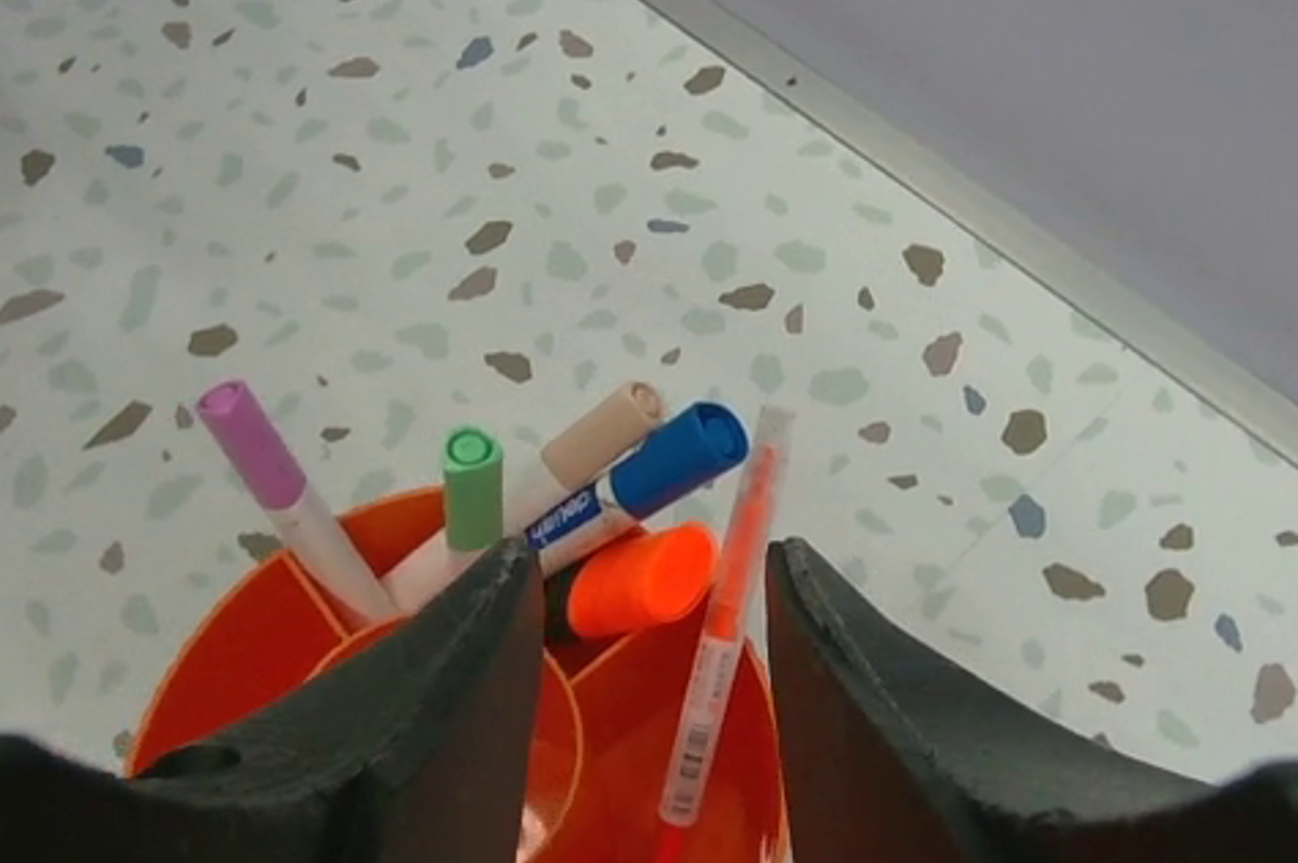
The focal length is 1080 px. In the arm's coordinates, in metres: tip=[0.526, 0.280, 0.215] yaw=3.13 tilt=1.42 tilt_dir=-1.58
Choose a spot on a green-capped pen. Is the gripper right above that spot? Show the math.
Green-capped pen: pixel (468, 451)
Going straight down, the gripper lands at: (670, 761)
Error right in the image ≈ -0.039 m
Error up in the image ≈ 0.048 m
Image right, in the arm's axes = (cos(yaw), sin(yaw)) = (cos(3.13), sin(3.13)) = (-1.000, 0.012)
Image up, in the arm's axes = (-sin(yaw), cos(yaw)) = (-0.012, -1.000)
Move = error right × image right + error up × image up = -0.039 × (-1.000, 0.012) + 0.048 × (-0.012, -1.000) = (0.038, -0.048) m
New position = tip + move = (0.526, 0.280) + (0.038, -0.048) = (0.564, 0.232) m
Length of the move = √(0.038² + (-0.048)²) = 0.061 m
Lined up (within 0.02 m)? 0.061 ≥ 0.02, so no
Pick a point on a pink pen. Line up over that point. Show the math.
Pink pen: pixel (233, 416)
Going straight down, the gripper lands at: (670, 761)
Error right in the image ≈ -0.093 m
Error up in the image ≈ 0.063 m
Image right, in the arm's axes = (cos(yaw), sin(yaw)) = (cos(3.13), sin(3.13)) = (-1.000, 0.012)
Image up, in the arm's axes = (-sin(yaw), cos(yaw)) = (-0.012, -1.000)
Move = error right × image right + error up × image up = -0.093 × (-1.000, 0.012) + 0.063 × (-0.012, -1.000) = (0.092, -0.064) m
New position = tip + move = (0.526, 0.280) + (0.092, -0.064) = (0.618, 0.216) m
Length of the move = √(0.092² + (-0.064)²) = 0.112 m
Lined up before moving (within 0.02 m)? 0.112 ≥ 0.02, so no
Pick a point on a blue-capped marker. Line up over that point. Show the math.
Blue-capped marker: pixel (687, 451)
Going straight down, the gripper lands at: (670, 761)
Error right in the image ≈ 0.005 m
Error up in the image ≈ 0.056 m
Image right, in the arm's axes = (cos(yaw), sin(yaw)) = (cos(3.13), sin(3.13)) = (-1.000, 0.012)
Image up, in the arm's axes = (-sin(yaw), cos(yaw)) = (-0.012, -1.000)
Move = error right × image right + error up × image up = 0.005 × (-1.000, 0.012) + 0.056 × (-0.012, -1.000) = (-0.006, -0.056) m
New position = tip + move = (0.526, 0.280) + (-0.006, -0.056) = (0.520, 0.224) m
Length of the move = √((-0.006)² + (-0.056)²) = 0.056 m
Lined up before moving (within 0.02 m)? 0.056 ≥ 0.02, so no
